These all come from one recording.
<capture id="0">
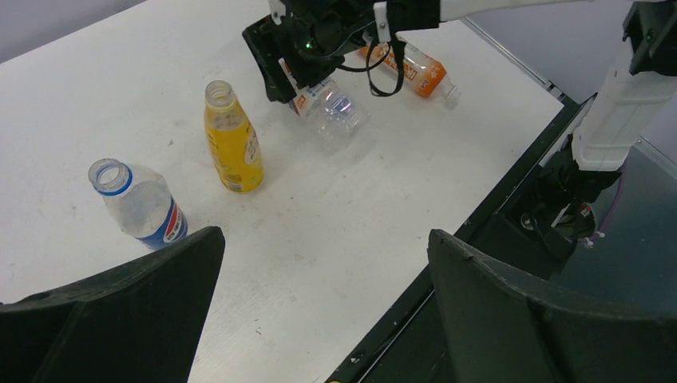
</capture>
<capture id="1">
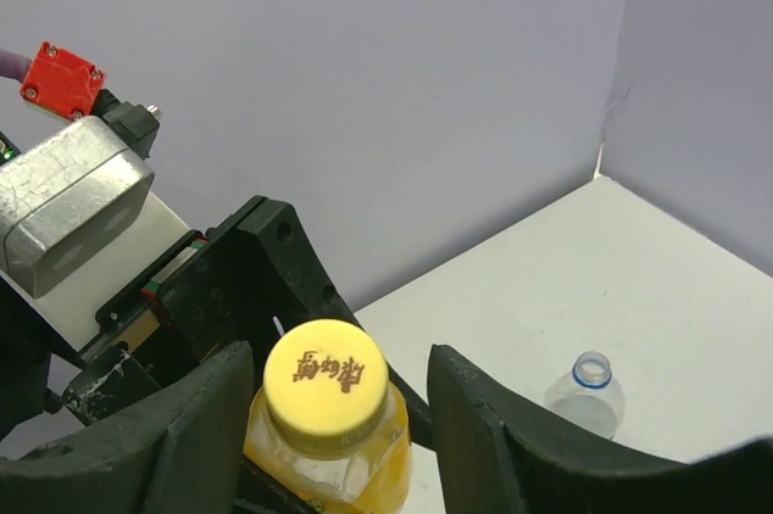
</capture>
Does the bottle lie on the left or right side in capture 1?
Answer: right
